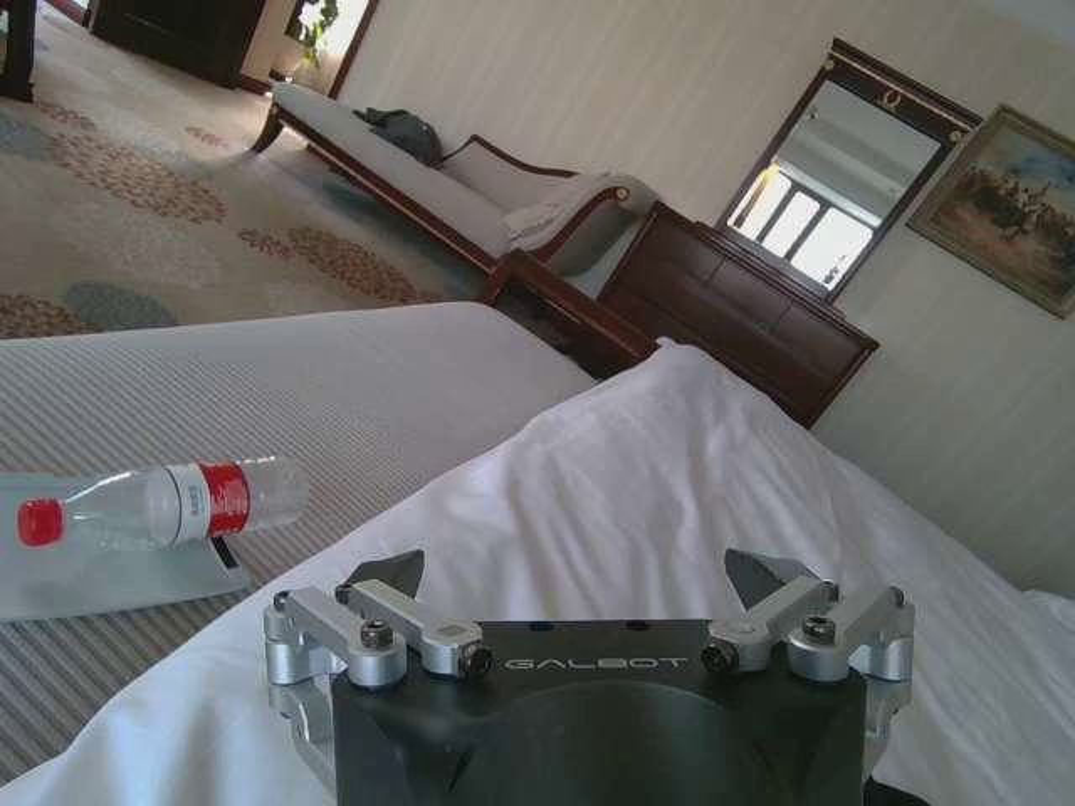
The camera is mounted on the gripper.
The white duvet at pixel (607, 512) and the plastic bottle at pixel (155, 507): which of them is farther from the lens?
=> The white duvet
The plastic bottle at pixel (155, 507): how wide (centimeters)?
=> 6.1 centimeters
